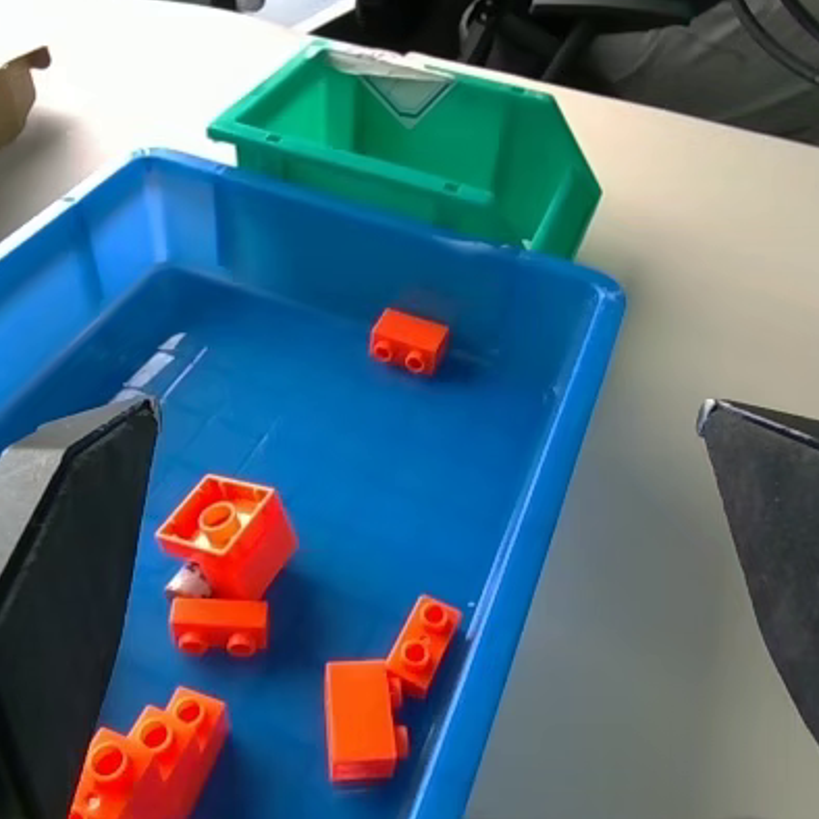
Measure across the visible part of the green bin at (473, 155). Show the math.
Actual size: about 18.3 cm
Edges: (248, 93), (599, 190)
Size in the image = sqrt((599 - 248)^2 + (190 - 93)^2) = 364 px
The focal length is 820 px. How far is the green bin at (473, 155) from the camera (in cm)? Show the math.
Distance = focal length * actual size / size in the image = 820 * 18.3 / 364 = 41.2 cm
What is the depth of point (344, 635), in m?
0.264
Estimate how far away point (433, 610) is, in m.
0.258
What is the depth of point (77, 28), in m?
0.625
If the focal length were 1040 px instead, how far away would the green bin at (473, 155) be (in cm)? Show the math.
Distance = focal length * actual size / size in the image = 1040 * 18.3 / 364 = 52.3 cm
